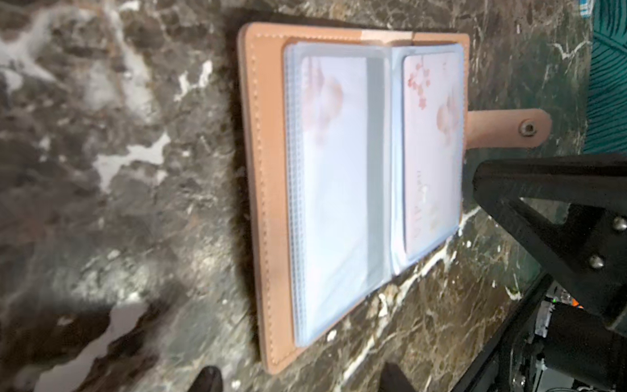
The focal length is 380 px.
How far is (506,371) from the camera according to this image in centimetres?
34.7

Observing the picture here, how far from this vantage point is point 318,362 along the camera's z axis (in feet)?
0.524

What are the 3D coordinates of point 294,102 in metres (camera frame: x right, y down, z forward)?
(-0.006, -0.027, 0.115)

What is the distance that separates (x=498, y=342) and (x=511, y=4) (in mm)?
256

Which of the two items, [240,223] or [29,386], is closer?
[29,386]

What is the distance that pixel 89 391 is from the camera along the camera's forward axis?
0.306 feet

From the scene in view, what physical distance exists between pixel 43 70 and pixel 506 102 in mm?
296

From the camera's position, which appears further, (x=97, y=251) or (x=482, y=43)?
(x=482, y=43)

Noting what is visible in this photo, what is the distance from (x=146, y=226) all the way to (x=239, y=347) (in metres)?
0.052

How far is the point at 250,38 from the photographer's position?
0.104 m

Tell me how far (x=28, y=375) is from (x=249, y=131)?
7.4 centimetres

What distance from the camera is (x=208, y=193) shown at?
10.9cm

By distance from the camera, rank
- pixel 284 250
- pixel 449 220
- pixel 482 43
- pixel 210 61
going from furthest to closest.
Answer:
pixel 482 43 > pixel 449 220 > pixel 284 250 > pixel 210 61

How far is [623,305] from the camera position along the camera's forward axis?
0.629 feet

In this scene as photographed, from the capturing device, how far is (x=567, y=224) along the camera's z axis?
0.739 feet

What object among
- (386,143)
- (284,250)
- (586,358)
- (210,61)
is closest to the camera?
(210,61)

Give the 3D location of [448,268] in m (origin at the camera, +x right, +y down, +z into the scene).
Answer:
(0.083, 0.041, 0.246)

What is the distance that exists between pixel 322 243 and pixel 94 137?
0.255 ft

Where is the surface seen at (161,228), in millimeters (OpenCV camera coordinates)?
(-40, 8, 100)

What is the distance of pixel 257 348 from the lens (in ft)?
0.436

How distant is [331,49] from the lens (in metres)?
0.123

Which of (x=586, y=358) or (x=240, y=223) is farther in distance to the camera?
(x=586, y=358)

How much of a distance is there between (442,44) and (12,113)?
176 mm
